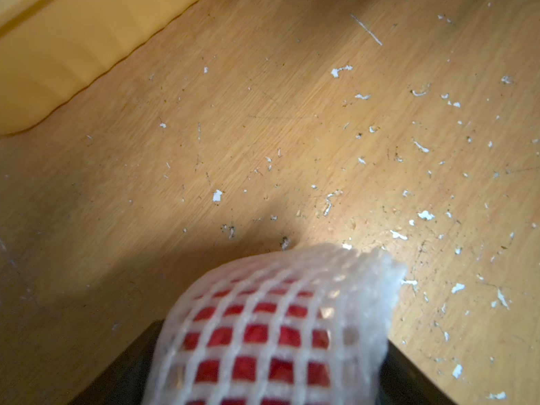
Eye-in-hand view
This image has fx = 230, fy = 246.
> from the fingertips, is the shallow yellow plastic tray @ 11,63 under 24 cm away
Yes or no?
Yes
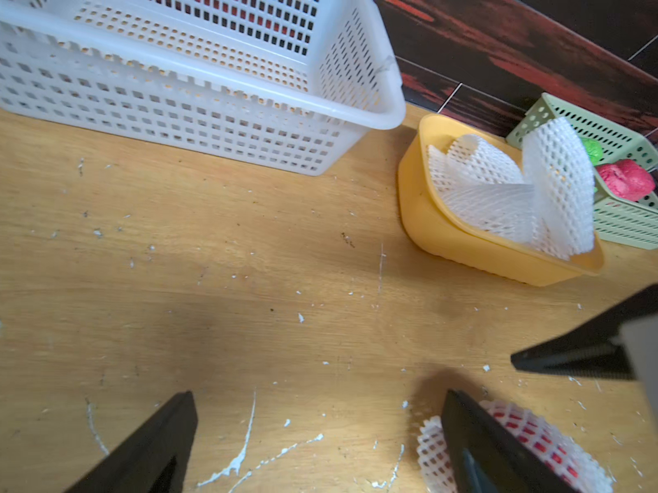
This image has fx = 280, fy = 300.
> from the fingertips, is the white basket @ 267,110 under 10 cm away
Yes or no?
No
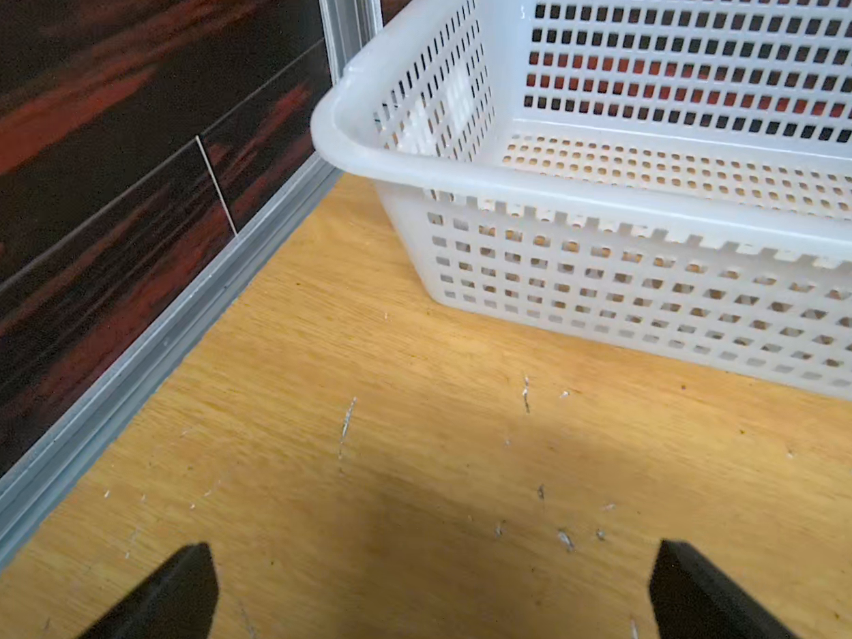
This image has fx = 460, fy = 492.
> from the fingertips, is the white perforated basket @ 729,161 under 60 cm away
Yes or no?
Yes
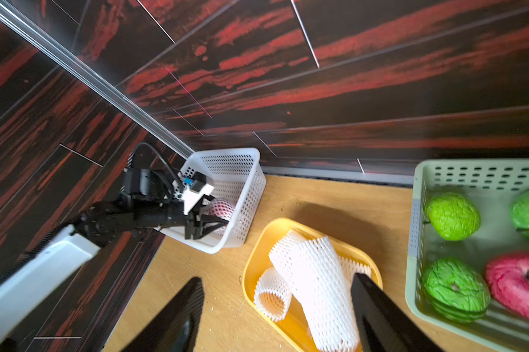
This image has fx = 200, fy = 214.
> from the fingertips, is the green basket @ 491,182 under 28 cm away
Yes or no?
No
